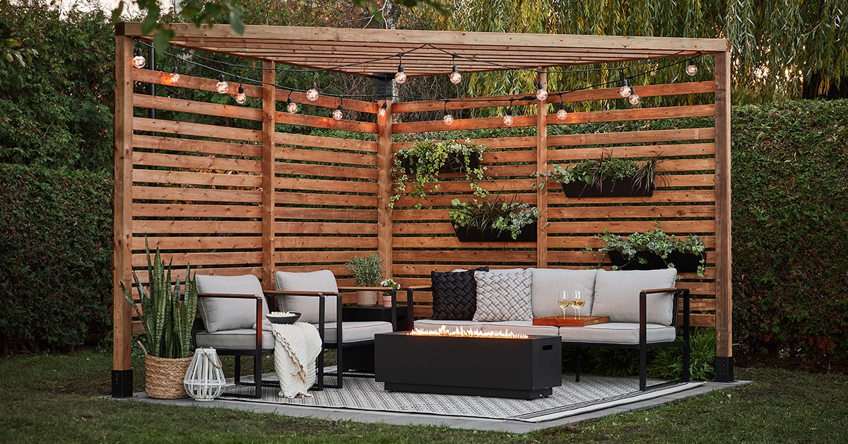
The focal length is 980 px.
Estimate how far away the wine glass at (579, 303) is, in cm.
742.2
